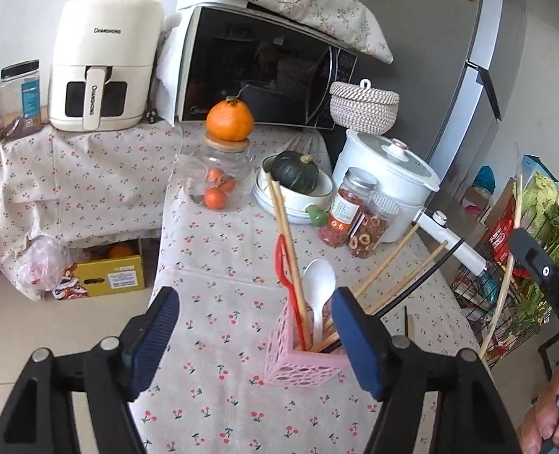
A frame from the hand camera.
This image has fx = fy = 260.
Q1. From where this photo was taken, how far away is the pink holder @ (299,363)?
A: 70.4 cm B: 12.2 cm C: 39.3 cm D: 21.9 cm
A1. D

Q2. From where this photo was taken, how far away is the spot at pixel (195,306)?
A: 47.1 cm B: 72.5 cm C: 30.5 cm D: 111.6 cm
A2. C

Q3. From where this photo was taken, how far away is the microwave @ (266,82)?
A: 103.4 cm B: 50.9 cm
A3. B

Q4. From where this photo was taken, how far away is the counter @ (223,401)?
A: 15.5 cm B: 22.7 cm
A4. B

